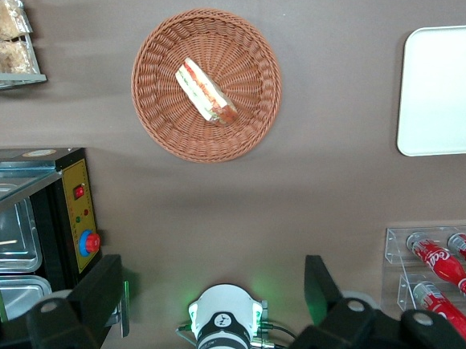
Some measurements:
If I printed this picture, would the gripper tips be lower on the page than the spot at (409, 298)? no
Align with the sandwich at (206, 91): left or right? left
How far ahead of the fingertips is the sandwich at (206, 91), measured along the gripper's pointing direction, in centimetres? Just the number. 42.3
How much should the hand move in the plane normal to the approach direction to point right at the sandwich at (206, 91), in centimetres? left 4.4 and up 10.8
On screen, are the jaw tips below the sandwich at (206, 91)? yes
